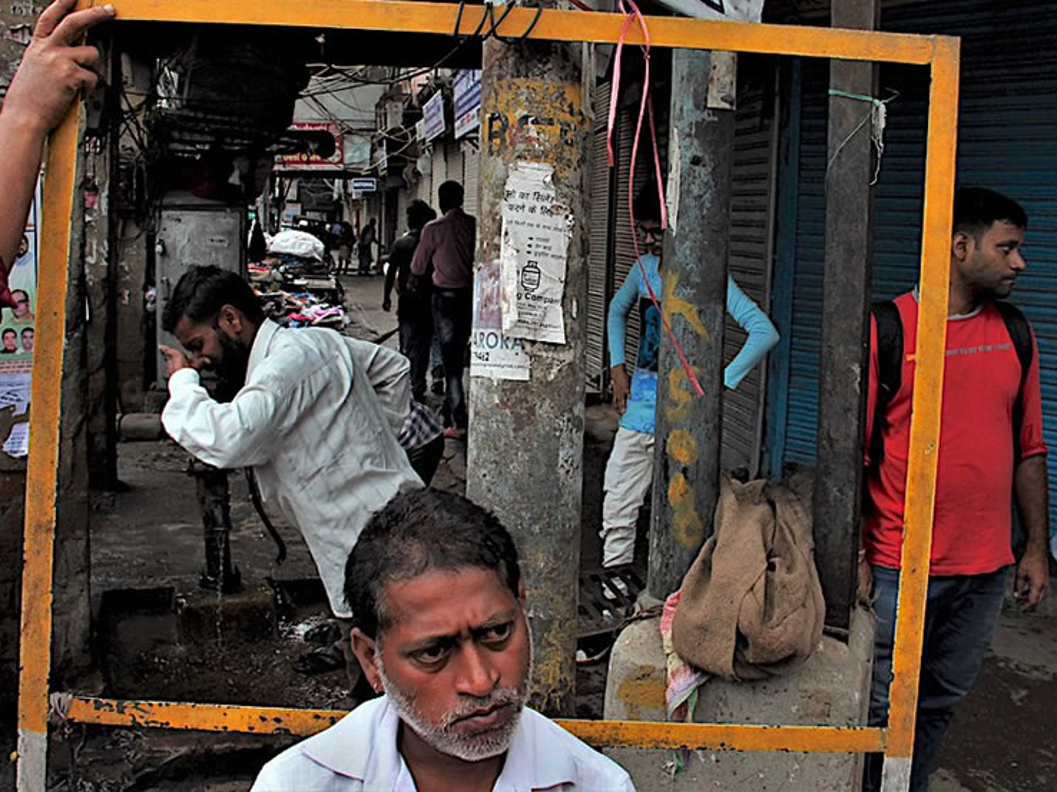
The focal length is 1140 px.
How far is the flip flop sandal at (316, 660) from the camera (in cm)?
476.2
